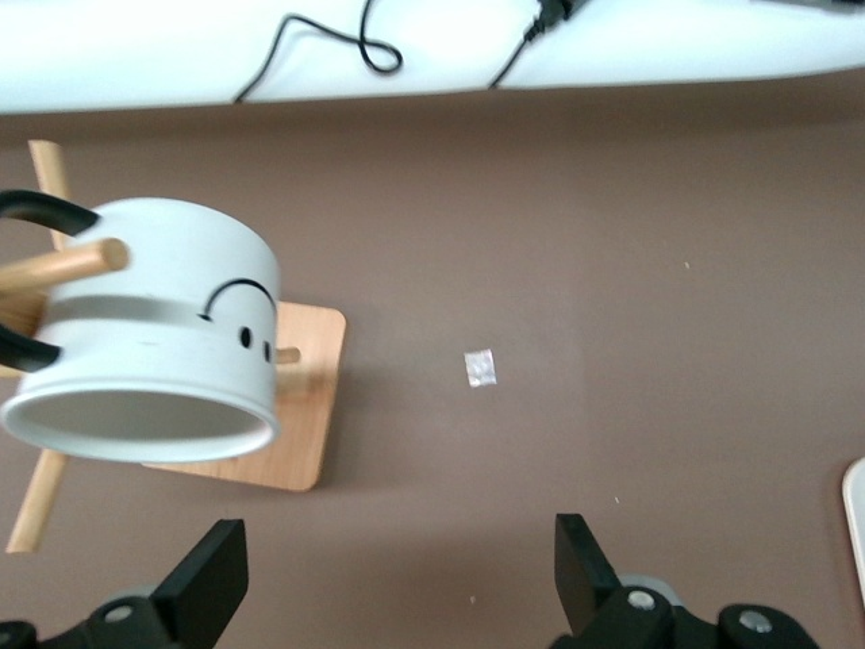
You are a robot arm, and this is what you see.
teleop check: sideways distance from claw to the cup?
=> It comes to 8.8 centimetres left.
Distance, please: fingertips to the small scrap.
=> Something like 30.9 centimetres.
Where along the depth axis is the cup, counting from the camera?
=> That's 17.7 centimetres.
